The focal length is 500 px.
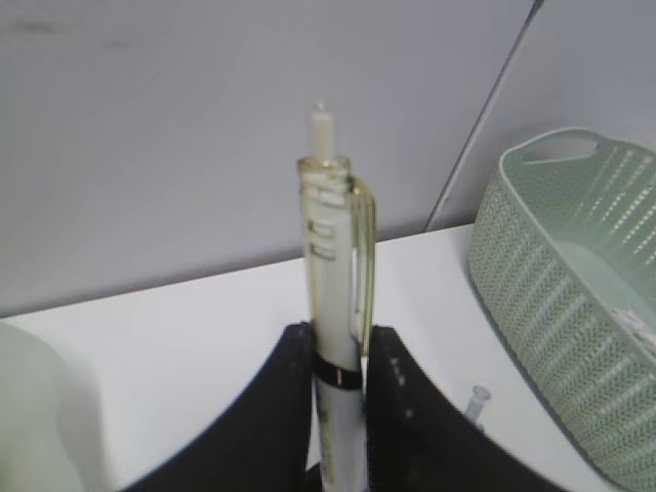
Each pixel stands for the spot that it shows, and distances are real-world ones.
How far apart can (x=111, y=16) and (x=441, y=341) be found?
0.314 meters

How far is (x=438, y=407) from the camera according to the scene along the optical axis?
83 mm

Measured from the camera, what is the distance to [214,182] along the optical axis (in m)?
0.346

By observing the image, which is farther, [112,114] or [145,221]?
[145,221]

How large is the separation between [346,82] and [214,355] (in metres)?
0.208

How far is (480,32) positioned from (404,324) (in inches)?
8.73

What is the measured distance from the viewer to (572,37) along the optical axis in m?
0.384

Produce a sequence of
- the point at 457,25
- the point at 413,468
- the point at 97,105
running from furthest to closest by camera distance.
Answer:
the point at 457,25 → the point at 97,105 → the point at 413,468

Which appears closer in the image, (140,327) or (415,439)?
(415,439)

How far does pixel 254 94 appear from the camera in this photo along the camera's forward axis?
0.991ft

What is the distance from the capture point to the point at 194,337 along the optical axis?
0.363m

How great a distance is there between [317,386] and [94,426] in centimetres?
25.4

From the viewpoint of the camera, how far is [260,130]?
1.069ft

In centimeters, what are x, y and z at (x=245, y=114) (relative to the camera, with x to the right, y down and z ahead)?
(-5.2, -7.1, 31.0)

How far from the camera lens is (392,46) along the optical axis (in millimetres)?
320

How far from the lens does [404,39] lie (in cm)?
32.0

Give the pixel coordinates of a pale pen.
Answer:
(335, 297)

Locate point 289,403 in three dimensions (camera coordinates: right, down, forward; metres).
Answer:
(-0.007, 0.029, 0.084)
